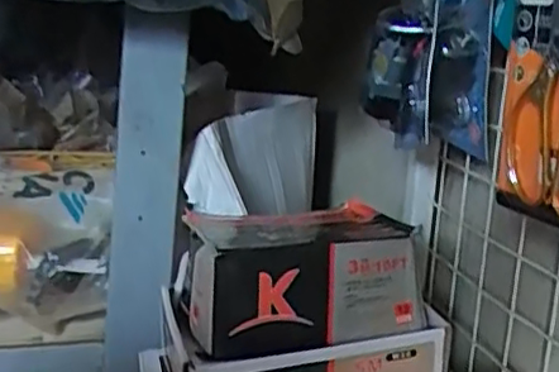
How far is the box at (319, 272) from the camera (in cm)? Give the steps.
Opposite edges: (189, 288), (418, 277)
Physical size ≈ 21.0 cm
Size in the image = √((418 − 189)² + (288 − 277)²) = 229 px
Focal length ≈ 730 px
Distance = focal length × physical size ÷ size in the image = 730 × 21.0 ÷ 229 = 66.9 cm
